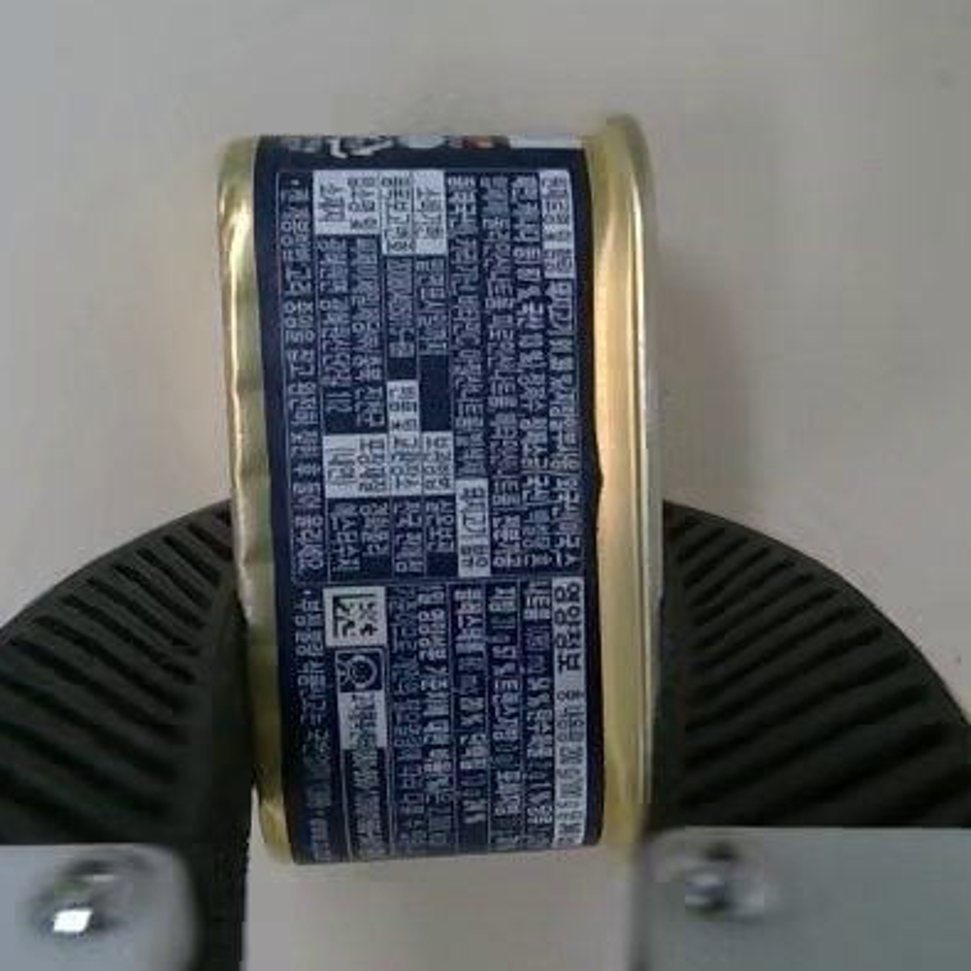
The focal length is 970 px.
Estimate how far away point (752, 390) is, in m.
0.182
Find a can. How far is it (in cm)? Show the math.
Location: (437, 294)
Opposite edges: (431, 138), (465, 852)
Apparent size = √((465 - 431)² + (852 - 138)²) = 715 px
True size ≈ 7.7 cm
Distance = focal length · true size / apparent size = 970 · 7.7 / 715 = 10.4 cm
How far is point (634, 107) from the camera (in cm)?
17.3
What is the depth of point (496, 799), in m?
0.107
